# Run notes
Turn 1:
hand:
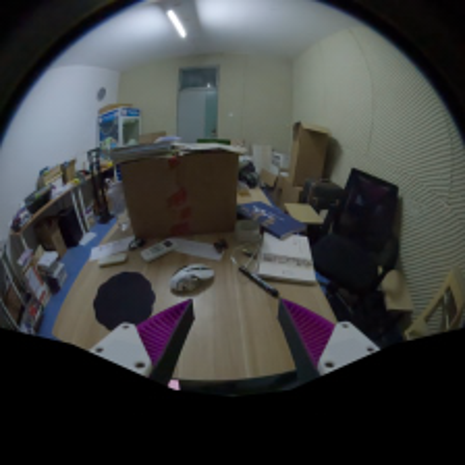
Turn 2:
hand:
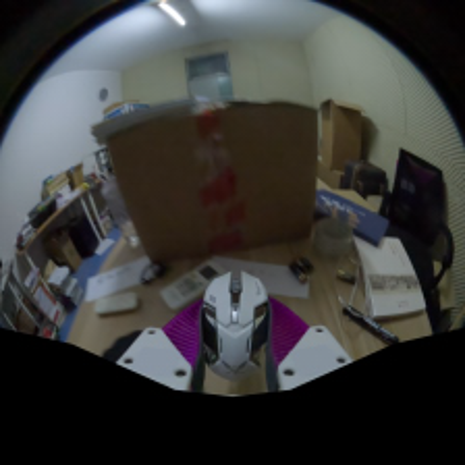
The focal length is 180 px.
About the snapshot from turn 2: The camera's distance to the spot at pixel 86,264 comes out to 1549 millimetres.
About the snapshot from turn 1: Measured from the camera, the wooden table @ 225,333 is 359 millimetres away.
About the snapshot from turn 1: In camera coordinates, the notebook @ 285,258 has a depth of 562 millimetres.
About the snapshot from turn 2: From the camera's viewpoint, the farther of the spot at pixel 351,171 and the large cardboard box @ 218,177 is the spot at pixel 351,171.
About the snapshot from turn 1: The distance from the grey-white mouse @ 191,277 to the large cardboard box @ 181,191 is 297 millimetres.
